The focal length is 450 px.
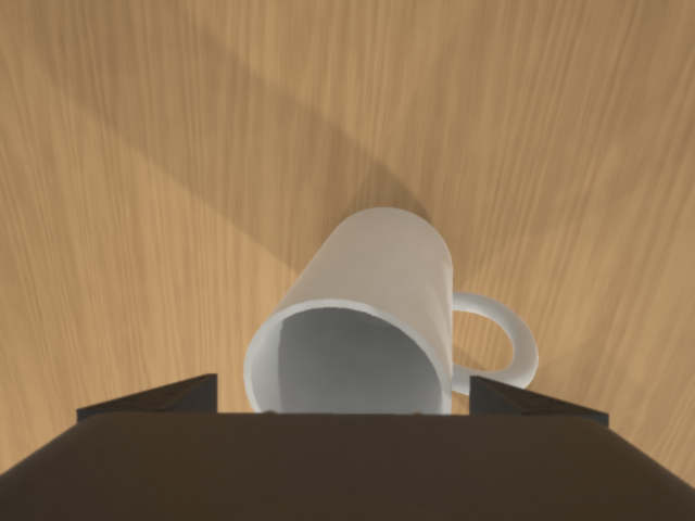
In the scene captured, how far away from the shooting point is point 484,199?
240 millimetres

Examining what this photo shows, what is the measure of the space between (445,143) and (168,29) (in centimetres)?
16.0

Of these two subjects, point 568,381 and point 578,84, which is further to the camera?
point 568,381

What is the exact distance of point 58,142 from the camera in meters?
0.283

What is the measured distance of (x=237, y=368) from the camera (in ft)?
1.054

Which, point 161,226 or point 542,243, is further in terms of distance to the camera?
point 161,226

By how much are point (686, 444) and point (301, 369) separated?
9.36 inches

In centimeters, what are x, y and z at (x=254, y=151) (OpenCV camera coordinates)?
(-5.3, -6.2, 25.8)

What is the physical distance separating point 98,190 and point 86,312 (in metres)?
0.098

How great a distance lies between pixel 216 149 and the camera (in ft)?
0.860

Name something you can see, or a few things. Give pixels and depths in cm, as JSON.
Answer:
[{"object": "mug", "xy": [365, 347], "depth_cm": 25.5}]

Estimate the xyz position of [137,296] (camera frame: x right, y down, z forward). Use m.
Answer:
(-0.147, 0.025, 0.316)

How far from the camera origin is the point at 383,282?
166 millimetres

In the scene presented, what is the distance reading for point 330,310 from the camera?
265 mm

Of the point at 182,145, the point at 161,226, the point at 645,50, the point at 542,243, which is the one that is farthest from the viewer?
the point at 161,226

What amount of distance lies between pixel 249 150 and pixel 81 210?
129mm

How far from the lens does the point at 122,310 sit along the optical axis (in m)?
0.324

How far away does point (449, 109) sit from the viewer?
227 mm
